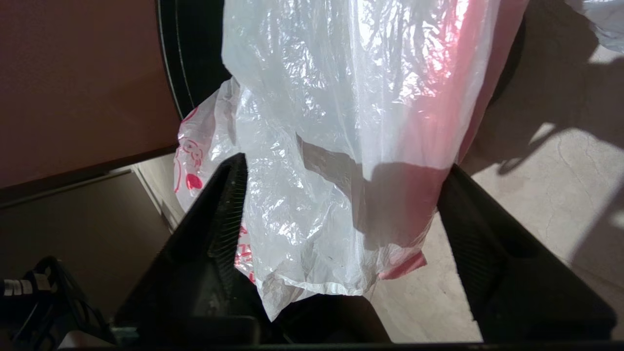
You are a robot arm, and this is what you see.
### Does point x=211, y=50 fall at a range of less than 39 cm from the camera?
Yes.

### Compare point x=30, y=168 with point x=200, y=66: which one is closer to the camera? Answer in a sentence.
Looking at point x=30, y=168 and point x=200, y=66, what sits nearer the lens is point x=200, y=66.

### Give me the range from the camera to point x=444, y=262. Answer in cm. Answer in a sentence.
Seen from the camera, point x=444, y=262 lies at a depth of 46.1 cm.

